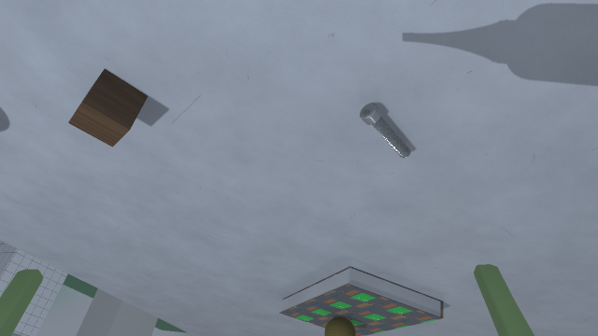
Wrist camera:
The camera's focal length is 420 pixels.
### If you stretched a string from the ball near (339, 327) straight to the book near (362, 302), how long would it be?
2.6 in

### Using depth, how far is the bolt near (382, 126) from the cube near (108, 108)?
7.1 in

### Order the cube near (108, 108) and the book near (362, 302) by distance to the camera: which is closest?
the cube

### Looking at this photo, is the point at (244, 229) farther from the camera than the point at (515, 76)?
yes

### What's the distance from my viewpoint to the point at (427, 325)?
24.3 in

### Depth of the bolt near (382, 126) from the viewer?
10.5 in

